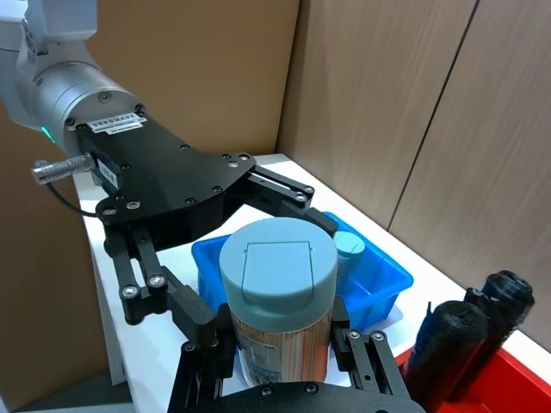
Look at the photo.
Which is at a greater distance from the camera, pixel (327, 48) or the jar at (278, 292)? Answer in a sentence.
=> Between pixel (327, 48) and the jar at (278, 292), the more distant from the lens is pixel (327, 48).
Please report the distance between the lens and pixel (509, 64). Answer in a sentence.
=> The estimated depth of pixel (509, 64) from the camera is 44.6 cm.
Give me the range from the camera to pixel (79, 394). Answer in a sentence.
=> Measured from the camera, pixel (79, 394) is 92.7 cm away.
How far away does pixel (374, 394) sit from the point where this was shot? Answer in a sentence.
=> Along the camera's viewing axis, pixel (374, 394) is 11.2 cm out.
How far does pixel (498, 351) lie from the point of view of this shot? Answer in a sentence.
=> The camera sees pixel (498, 351) at a depth of 33.2 cm.
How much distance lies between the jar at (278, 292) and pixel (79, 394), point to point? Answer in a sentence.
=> The distance from the jar at (278, 292) to pixel (79, 394) is 109.0 cm.
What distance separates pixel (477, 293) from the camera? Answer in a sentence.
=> Looking through the camera, pixel (477, 293) is about 31.8 cm away.
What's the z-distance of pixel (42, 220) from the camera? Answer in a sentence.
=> Pixel (42, 220) lies at roughly 65.7 cm from the camera.
